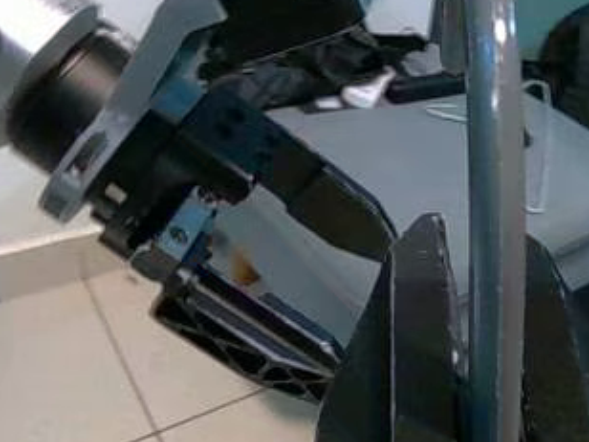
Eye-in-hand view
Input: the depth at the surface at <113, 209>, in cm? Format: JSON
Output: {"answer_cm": 25.3}
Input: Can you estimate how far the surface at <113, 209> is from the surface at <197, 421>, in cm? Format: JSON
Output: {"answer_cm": 83.0}
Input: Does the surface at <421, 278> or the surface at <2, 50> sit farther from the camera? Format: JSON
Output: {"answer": "surface at <2, 50>"}
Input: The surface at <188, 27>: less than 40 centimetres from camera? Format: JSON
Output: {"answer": true}
